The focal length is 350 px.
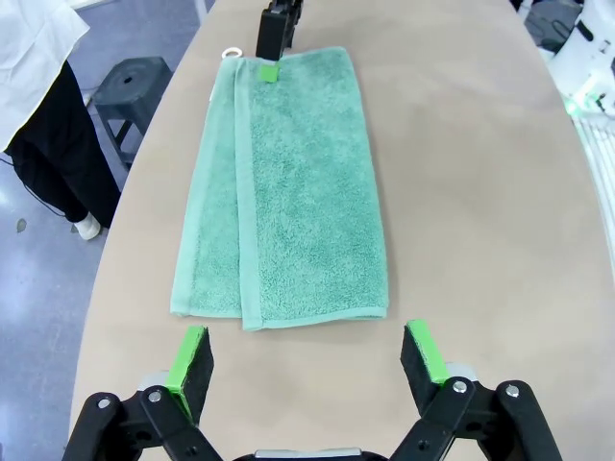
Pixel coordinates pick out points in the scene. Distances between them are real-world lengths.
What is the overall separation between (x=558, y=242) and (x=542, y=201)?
0.05 metres

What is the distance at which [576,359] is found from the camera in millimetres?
272

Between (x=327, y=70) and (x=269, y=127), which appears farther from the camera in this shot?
(x=327, y=70)

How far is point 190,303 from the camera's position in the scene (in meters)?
0.31

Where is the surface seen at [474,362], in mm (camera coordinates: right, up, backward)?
(154, -116, -282)

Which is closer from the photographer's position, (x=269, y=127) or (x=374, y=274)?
(x=374, y=274)

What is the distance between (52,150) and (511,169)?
3.354 ft

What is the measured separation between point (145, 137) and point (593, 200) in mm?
587

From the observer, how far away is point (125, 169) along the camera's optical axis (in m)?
1.45

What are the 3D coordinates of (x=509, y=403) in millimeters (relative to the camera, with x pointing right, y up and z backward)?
(59, -49, -81)

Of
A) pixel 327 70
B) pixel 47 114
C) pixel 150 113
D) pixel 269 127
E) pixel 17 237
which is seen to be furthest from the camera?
pixel 17 237

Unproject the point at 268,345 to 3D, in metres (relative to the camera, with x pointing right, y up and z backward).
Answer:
(-0.034, -0.096, -0.296)

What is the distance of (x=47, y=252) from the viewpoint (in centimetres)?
130.1

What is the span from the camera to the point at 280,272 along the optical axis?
321 millimetres

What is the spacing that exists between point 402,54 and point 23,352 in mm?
1737

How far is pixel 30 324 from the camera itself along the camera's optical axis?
3.839 ft

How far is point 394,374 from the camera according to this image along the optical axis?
282mm

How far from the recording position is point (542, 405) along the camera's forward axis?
0.845 ft

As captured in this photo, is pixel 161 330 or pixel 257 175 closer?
pixel 161 330

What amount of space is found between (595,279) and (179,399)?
16.90 inches

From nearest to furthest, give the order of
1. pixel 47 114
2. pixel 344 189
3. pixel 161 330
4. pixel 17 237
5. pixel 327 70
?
pixel 161 330
pixel 344 189
pixel 327 70
pixel 47 114
pixel 17 237

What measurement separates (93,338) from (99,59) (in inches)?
92.23

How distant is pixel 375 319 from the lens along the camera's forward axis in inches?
11.89
